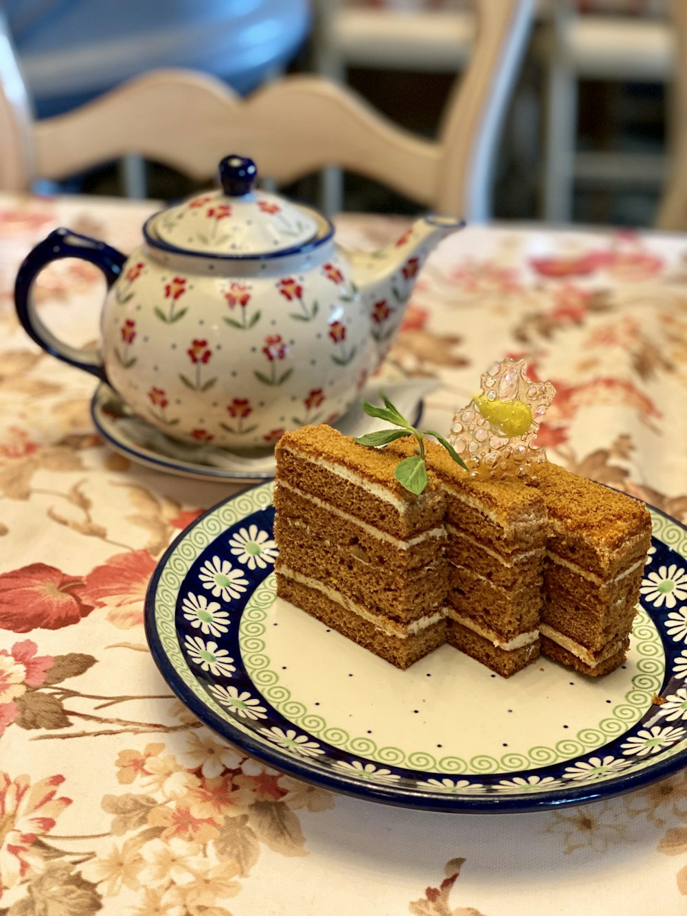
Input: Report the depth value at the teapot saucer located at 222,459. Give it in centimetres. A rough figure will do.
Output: Around 77 cm
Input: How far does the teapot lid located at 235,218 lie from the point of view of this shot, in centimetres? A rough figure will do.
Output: Around 74 cm
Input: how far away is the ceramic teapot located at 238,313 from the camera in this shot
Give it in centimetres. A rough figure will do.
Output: Around 74 cm
